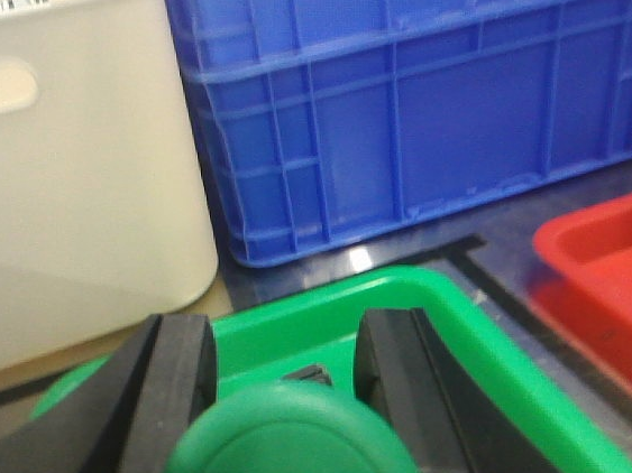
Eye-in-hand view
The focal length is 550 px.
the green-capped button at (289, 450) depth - 0.079 meters
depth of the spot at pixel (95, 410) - 0.080 meters
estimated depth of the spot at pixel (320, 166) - 0.415 meters
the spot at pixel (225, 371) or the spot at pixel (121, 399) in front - the spot at pixel (121, 399)
